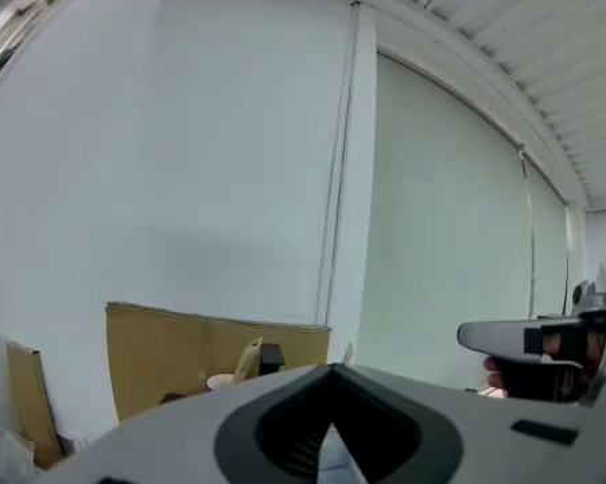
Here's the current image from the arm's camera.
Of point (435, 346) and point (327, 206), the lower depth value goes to point (327, 206).
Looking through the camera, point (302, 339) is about 18.9 inches away.
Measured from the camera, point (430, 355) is 30.2 inches away.
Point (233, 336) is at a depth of 18.0 inches.
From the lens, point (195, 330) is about 17.6 inches away.
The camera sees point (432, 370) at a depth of 29.9 inches.
